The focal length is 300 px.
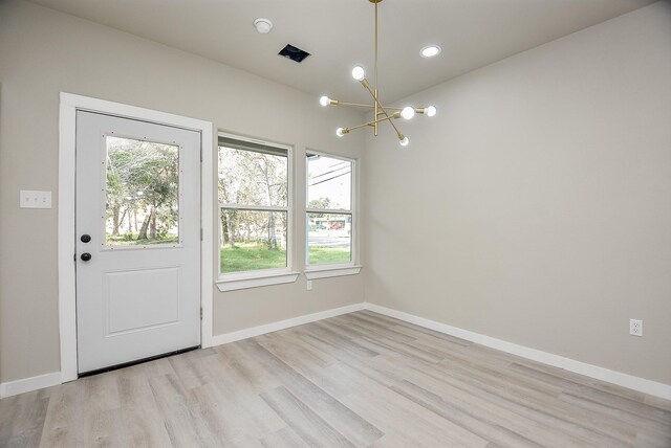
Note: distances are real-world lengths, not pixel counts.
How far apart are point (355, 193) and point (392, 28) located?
7.26ft

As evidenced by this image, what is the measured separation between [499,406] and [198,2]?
3547 millimetres

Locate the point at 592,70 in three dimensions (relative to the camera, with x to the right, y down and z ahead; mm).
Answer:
(2087, -1246, 2461)

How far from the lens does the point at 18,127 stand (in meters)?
2.16

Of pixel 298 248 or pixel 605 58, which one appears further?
pixel 298 248

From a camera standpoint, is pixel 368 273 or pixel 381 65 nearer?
pixel 381 65

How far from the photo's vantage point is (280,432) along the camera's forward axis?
176 centimetres

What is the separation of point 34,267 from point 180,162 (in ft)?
4.36

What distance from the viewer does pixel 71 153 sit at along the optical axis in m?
2.34

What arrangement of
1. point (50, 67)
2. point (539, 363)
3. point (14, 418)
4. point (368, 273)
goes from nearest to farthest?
point (14, 418) → point (50, 67) → point (539, 363) → point (368, 273)

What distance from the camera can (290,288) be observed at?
3.61m

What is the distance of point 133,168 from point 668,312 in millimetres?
4278

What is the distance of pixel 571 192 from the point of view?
101 inches

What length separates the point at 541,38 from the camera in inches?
103

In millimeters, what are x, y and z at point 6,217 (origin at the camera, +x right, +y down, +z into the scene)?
(-2304, -48, 2127)

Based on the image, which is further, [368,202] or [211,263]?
[368,202]

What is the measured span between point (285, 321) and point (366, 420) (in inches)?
71.5

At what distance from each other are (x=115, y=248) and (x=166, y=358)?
3.51 feet

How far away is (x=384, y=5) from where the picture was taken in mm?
2232

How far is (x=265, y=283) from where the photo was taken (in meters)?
3.38

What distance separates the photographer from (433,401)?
2.09 m

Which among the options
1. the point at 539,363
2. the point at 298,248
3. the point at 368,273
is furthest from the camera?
the point at 368,273

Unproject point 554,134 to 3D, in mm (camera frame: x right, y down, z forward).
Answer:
(1911, -784, 2652)
